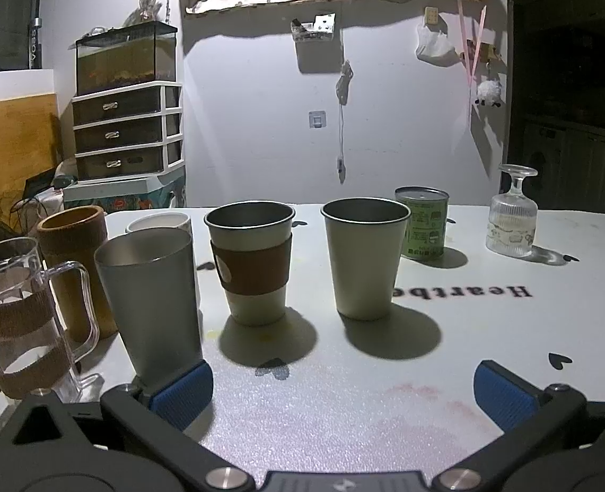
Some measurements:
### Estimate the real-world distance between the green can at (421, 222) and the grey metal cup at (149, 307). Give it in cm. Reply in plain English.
The estimated distance from the grey metal cup at (149, 307) to the green can at (421, 222) is 34.3 centimeters.

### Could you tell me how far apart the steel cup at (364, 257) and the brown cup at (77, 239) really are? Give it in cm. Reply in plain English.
A string stretched from the steel cup at (364, 257) to the brown cup at (77, 239) would measure 25.4 centimeters.

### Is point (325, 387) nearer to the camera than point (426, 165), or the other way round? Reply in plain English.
Between point (426, 165) and point (325, 387), the one that comes first in depth is point (325, 387).

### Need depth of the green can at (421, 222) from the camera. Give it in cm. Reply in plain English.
The image puts the green can at (421, 222) at a depth of 47.5 centimeters.

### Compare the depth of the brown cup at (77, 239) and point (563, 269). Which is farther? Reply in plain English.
Comparing the brown cup at (77, 239) with point (563, 269), the object at greater depth is point (563, 269).

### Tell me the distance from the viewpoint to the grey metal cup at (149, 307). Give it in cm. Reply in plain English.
The image puts the grey metal cup at (149, 307) at a depth of 25.2 centimeters.

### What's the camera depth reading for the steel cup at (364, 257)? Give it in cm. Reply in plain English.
The steel cup at (364, 257) appears at a camera distance of 33.8 centimeters.

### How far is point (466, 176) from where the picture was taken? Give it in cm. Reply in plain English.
Point (466, 176) is at a depth of 126.3 centimeters.

